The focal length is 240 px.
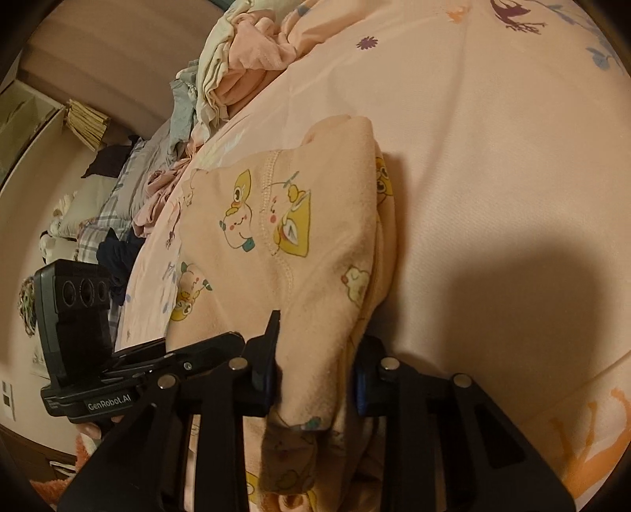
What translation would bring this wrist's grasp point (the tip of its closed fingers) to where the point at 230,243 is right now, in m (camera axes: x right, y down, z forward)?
(-0.051, -0.045, 0.006)

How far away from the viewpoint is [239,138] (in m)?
0.322

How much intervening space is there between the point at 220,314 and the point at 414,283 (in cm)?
11.1

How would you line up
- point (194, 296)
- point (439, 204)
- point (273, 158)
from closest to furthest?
1. point (439, 204)
2. point (273, 158)
3. point (194, 296)

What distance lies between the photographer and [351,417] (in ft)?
0.244

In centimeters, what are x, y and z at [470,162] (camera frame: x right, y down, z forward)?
(6.9, -4.3, 8.7)

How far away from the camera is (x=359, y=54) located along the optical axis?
0.189 meters

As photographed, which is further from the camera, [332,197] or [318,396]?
[332,197]

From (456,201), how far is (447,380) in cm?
7.1

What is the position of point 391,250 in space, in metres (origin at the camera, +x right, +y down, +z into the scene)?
(0.030, -0.003, 0.096)

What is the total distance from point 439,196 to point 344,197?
44 mm

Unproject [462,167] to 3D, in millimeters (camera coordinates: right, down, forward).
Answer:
(65, -41, 89)

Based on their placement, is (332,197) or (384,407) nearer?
(384,407)

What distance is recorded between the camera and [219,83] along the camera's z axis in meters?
0.320

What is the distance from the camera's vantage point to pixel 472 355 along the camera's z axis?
0.216ft

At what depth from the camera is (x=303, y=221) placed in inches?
3.84

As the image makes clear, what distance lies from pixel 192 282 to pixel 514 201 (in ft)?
0.613

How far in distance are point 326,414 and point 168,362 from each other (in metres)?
0.095

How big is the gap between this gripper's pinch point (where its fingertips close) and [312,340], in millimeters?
54

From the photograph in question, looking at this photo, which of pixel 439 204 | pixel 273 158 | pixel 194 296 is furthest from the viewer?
pixel 194 296

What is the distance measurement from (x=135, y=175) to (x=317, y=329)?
1137 millimetres

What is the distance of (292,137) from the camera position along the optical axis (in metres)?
0.201

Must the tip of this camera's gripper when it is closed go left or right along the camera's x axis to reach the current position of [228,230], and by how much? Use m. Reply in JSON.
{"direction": "left", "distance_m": 0.054}

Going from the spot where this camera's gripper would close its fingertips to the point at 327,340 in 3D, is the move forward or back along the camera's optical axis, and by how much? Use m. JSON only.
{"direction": "back", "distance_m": 0.055}

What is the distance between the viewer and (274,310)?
10.9cm

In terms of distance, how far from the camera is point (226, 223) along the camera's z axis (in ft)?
0.460

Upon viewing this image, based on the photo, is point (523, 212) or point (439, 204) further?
point (439, 204)
